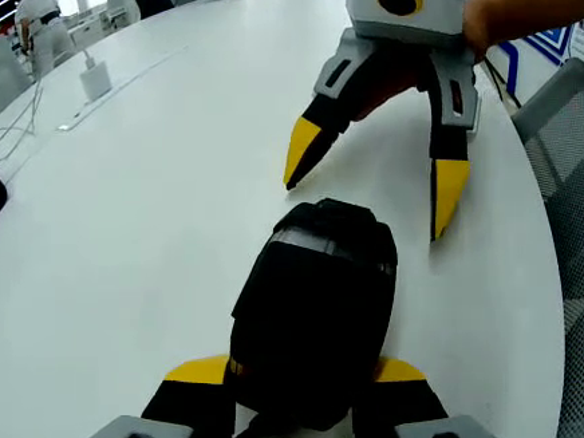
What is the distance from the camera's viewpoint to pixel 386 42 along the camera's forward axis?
0.527 feet

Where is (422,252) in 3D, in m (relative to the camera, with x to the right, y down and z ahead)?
(0.087, 0.022, 0.174)

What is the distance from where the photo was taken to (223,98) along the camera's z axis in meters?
0.302

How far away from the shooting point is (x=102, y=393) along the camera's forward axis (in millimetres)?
116

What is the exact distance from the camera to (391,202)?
201 millimetres

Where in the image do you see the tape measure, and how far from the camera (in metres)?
(315, 310), 0.069 metres

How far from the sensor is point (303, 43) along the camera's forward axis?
435 mm

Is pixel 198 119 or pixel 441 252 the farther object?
pixel 198 119

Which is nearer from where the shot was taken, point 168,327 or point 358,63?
point 168,327

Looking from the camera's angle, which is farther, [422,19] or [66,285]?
[66,285]

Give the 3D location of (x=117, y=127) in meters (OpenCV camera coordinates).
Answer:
(-0.210, -0.110, 0.280)

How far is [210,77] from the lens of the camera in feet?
1.135

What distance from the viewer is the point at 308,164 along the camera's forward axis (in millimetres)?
199

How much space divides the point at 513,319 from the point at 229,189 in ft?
0.747

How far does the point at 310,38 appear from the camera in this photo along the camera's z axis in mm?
458

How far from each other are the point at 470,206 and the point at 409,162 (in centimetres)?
6.7

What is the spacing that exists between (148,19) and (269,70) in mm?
945

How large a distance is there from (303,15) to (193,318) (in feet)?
2.483
